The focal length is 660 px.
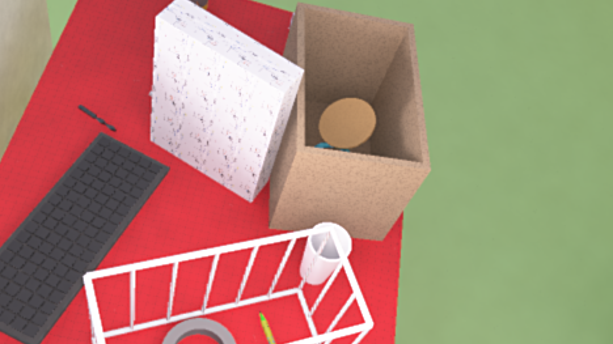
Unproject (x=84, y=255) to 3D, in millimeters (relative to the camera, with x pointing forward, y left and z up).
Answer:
(980, 330, -125)

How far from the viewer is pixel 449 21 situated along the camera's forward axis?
275.4cm

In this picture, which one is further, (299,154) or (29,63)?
(29,63)

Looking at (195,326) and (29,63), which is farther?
(29,63)

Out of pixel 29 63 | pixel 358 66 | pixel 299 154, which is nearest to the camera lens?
pixel 299 154

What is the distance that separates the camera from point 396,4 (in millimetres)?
2732

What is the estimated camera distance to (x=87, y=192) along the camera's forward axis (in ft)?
3.41

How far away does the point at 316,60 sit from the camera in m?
1.19

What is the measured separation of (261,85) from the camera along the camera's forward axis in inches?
35.66

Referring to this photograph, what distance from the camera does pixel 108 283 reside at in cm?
98.1

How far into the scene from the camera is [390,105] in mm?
1156

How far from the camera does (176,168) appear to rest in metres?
1.12

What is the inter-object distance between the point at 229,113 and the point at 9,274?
15.31 inches

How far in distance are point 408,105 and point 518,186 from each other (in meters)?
1.41

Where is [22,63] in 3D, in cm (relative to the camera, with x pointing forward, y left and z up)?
(142.9, 59.7, 22.7)

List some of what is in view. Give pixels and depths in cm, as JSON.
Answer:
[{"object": "keyboard", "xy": [62, 241], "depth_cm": 98.5}, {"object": "coaster", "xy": [347, 123], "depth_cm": 112.1}, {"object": "cup", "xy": [329, 251], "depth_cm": 105.2}]

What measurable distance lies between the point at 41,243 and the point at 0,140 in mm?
511

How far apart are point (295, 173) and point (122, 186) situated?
29.4 centimetres
